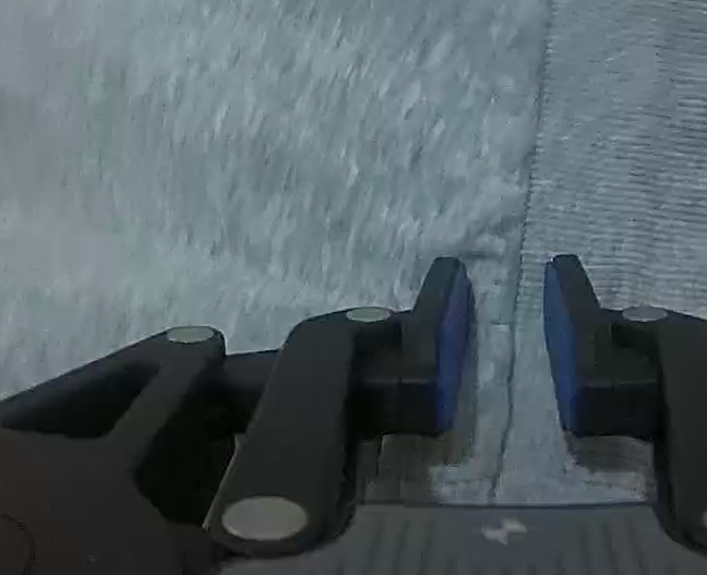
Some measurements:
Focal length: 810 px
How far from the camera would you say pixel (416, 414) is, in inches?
3.5 in

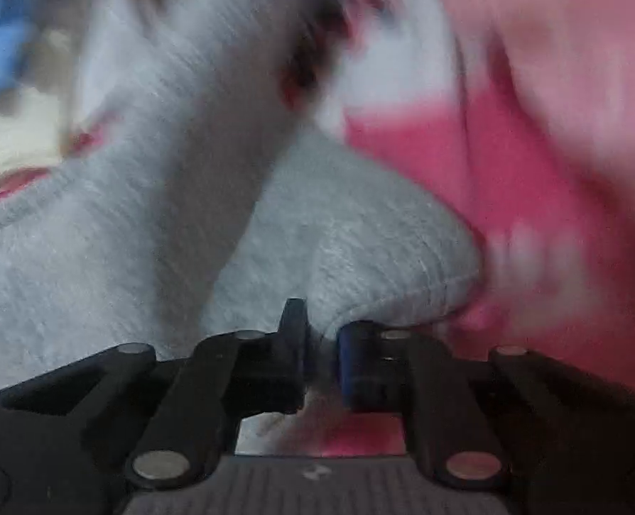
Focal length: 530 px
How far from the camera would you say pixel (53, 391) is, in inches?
3.0 in

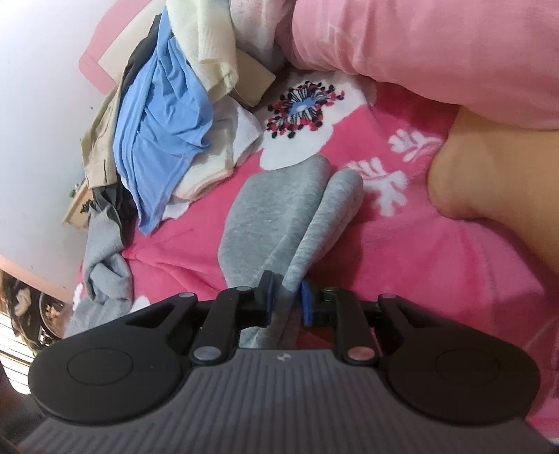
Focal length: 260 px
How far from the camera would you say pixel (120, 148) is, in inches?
13.2 in

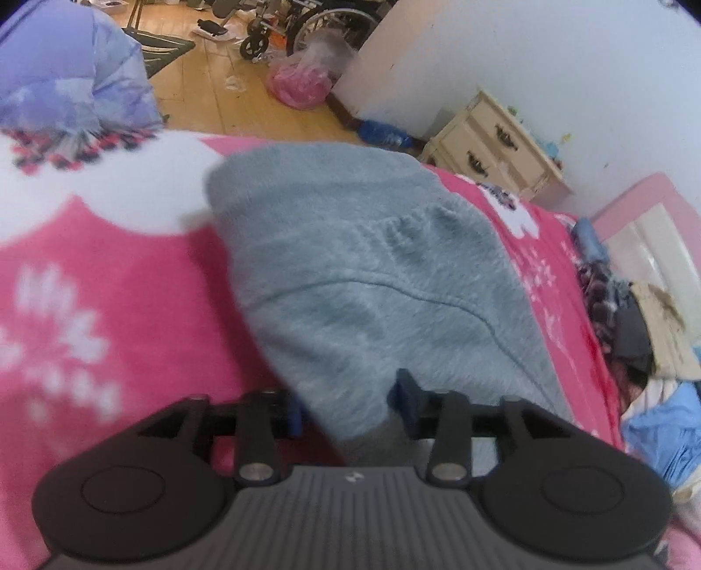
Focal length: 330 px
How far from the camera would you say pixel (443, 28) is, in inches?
37.5 in

